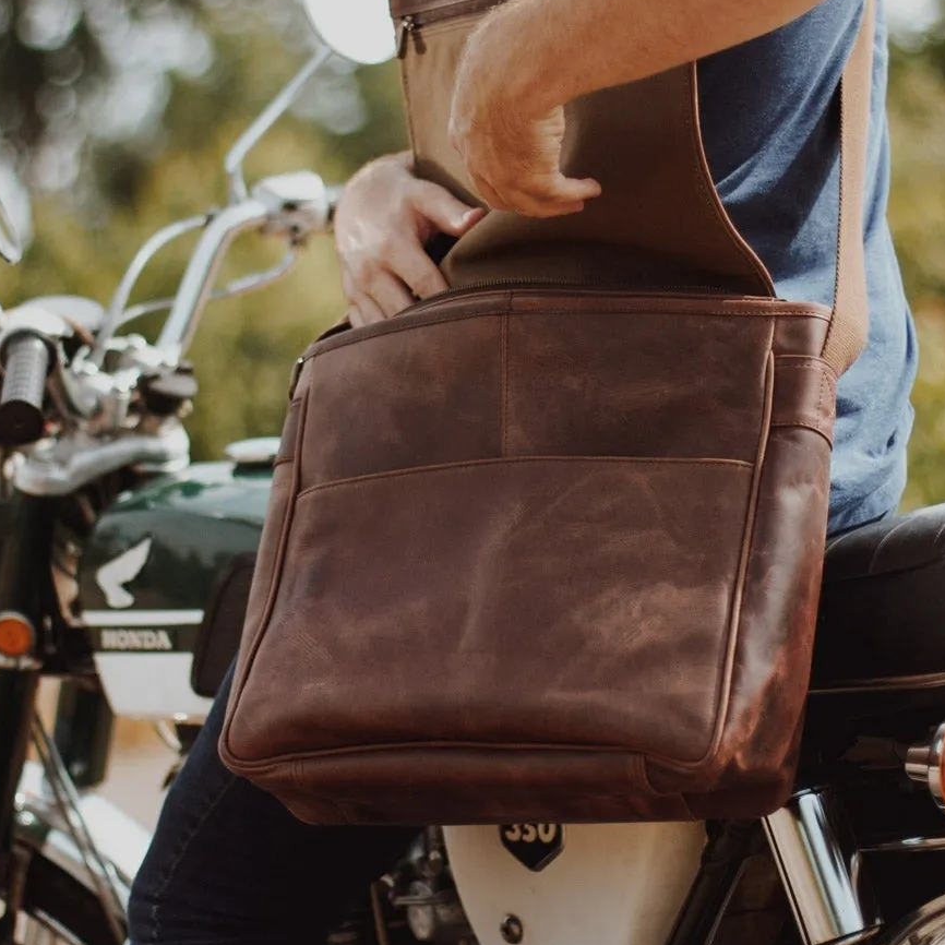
camera range to the brown leather messenger bag seen at (553, 462) (meters)	1.6
which farther pixel (601, 181) or the handlebar grip seen at (22, 390)	handlebar grip seen at (22, 390)
real distance the handlebar grip seen at (22, 390) to the bag front pocket seen at (509, 609) (meters)	0.8
the bag front pocket seen at (509, 609) depth from viewpoint (meters)	1.6
camera-to-pixel (360, 678) distance (meters)	1.6
lens-to-pixel (275, 201) distance (meters)	2.5
distance from camera to pixel (887, 410) (meters)	1.8
